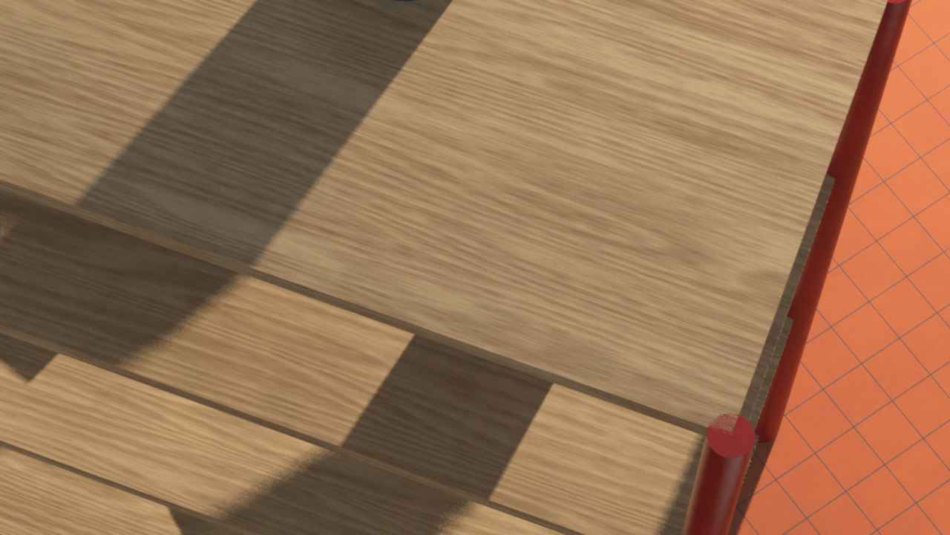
Pixel (115, 515) sits 1.8 m from the camera.
In camera coordinates, pixel (755, 161) has a depth of 1.3 m.
Between pixel (927, 23) and pixel (764, 190), the lens is nearest to pixel (764, 190).
The distance from the camera to pixel (184, 483) is 1.6 m.
Pixel (127, 513) lies at roughly 1.8 m from the camera.
